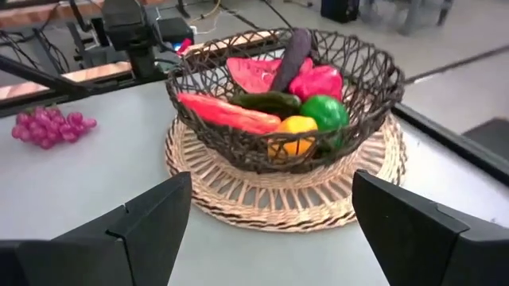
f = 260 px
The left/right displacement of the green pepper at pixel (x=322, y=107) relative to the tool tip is 3.1 inches to the right.
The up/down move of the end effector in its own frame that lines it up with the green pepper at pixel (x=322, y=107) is 0.9 inches down.
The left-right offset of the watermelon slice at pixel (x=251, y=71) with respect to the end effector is 0.5 inches to the left.
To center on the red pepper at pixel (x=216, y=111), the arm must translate left.
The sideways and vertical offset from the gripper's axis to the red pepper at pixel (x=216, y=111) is 2.2 inches to the left and 0.9 inches down.
